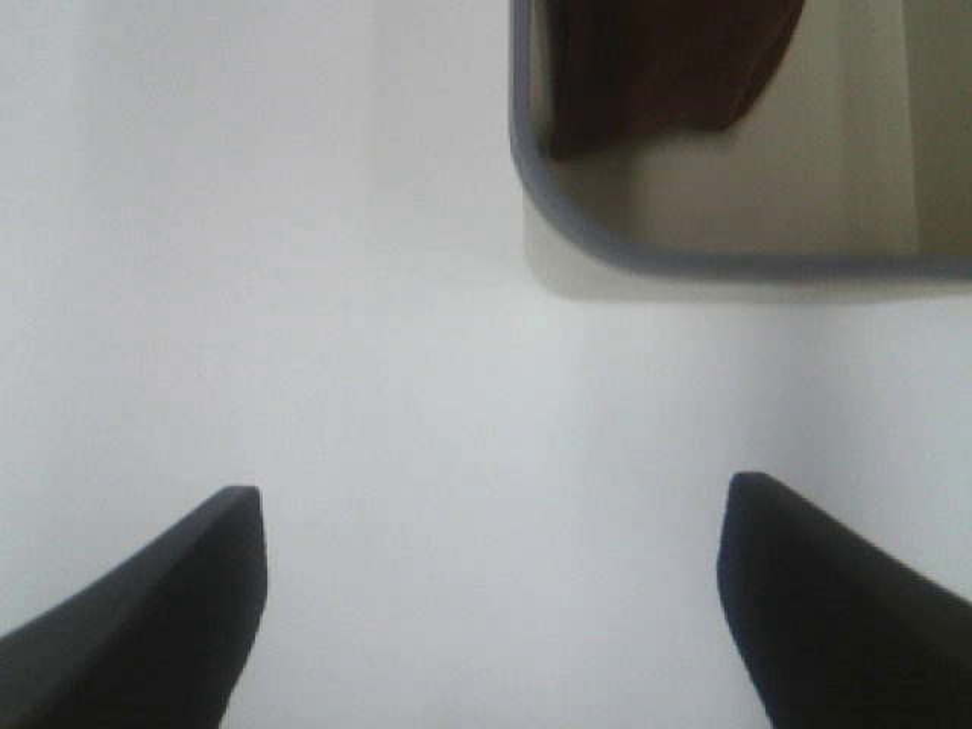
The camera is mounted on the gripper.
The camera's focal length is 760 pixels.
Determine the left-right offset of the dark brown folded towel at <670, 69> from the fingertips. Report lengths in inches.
Right by 4.3 inches
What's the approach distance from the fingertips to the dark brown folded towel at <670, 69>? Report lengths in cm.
34.4 centimetres
